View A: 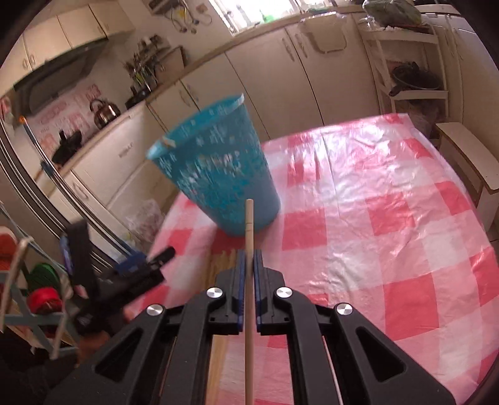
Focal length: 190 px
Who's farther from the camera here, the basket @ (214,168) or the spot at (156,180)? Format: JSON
{"answer": "spot at (156,180)"}
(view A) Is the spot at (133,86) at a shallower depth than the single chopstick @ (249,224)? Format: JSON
{"answer": false}
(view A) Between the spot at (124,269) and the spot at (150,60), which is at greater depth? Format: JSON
{"answer": "spot at (150,60)"}
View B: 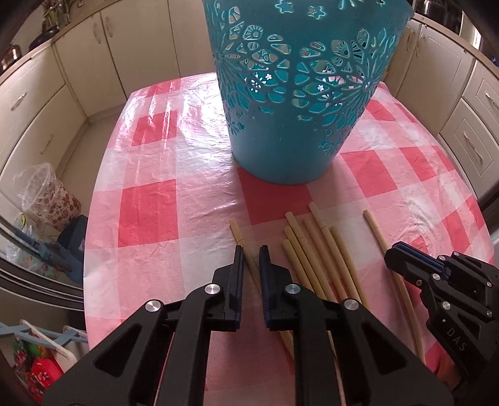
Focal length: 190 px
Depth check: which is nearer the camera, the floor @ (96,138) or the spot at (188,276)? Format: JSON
{"answer": "spot at (188,276)"}
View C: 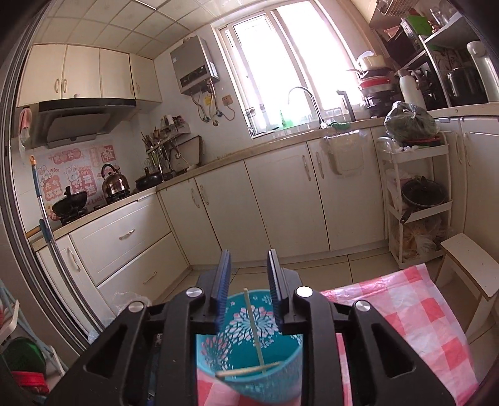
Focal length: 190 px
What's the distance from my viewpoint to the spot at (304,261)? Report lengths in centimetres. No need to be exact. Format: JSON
{"answer_cm": 121}
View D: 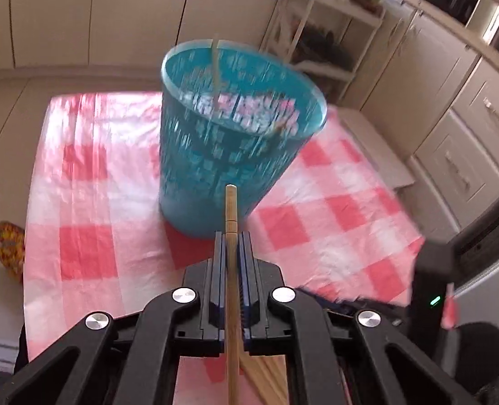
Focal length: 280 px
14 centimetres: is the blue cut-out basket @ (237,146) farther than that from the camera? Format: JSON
{"answer": true}
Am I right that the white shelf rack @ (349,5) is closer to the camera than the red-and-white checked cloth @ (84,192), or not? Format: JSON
{"answer": false}
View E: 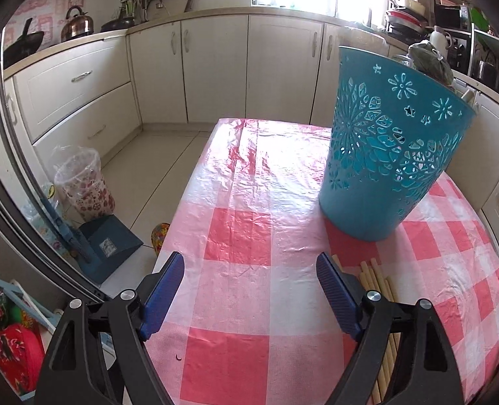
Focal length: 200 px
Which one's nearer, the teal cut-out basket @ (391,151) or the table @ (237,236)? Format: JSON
{"answer": "teal cut-out basket"}
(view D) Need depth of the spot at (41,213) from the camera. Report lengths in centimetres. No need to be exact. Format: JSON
{"answer_cm": 23}
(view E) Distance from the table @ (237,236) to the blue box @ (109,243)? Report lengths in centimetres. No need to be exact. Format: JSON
{"answer_cm": 69}
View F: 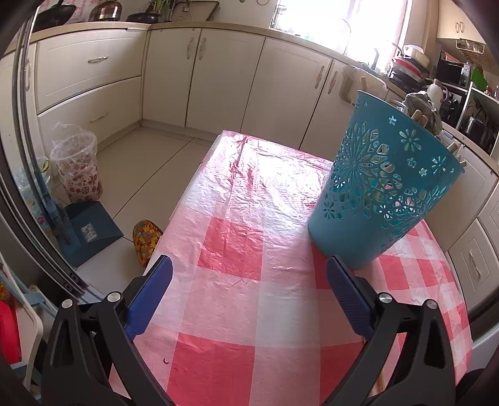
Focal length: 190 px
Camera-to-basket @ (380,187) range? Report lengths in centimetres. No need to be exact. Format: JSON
{"answer_cm": 12}
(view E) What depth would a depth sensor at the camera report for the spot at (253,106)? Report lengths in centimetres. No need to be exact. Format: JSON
{"answer_cm": 106}
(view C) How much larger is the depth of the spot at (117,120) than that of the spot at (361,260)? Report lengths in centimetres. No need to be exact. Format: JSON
{"answer_cm": 29}
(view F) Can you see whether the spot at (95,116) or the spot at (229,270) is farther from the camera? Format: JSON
{"answer": "spot at (95,116)"}
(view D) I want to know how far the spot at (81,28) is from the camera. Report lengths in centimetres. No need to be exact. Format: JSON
{"answer_cm": 80}
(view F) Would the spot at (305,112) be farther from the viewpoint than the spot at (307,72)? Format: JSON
{"answer": true}
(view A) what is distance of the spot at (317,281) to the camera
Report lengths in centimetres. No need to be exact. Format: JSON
{"answer_cm": 18}
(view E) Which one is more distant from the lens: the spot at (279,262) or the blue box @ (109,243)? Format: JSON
{"answer": "blue box @ (109,243)"}
